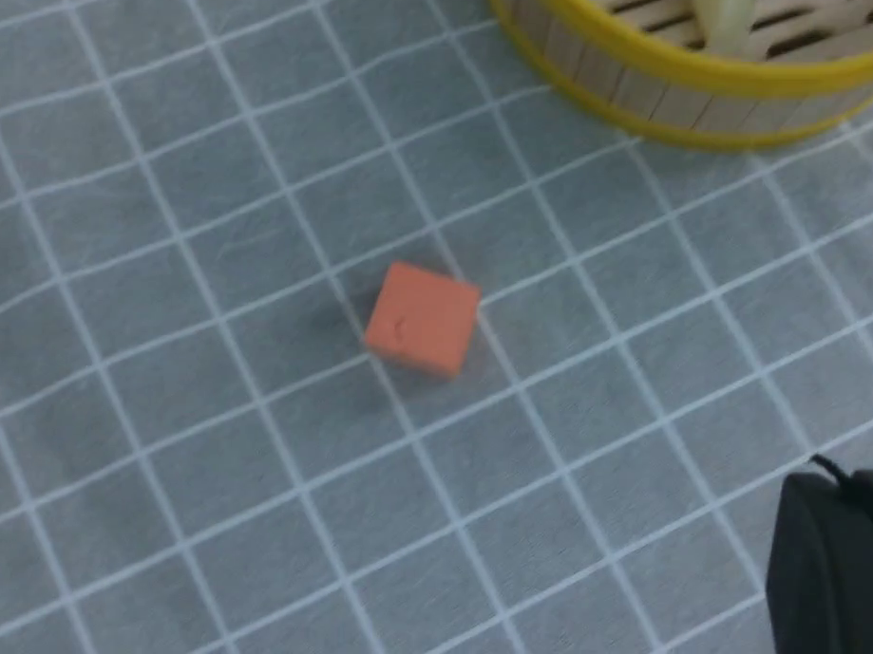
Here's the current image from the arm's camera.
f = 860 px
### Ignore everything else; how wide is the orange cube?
Around 1.5 inches.

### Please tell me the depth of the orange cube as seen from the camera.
Around 12.9 inches.

